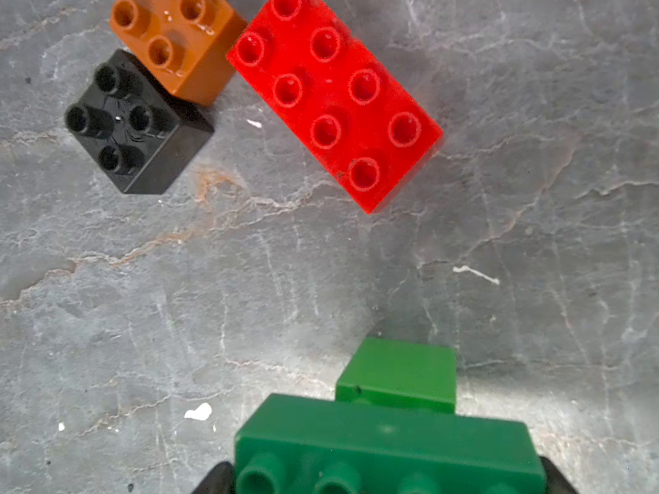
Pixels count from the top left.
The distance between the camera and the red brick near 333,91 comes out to 12 centimetres.
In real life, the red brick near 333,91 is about 6 centimetres long.
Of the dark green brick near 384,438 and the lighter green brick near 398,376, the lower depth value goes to the dark green brick.
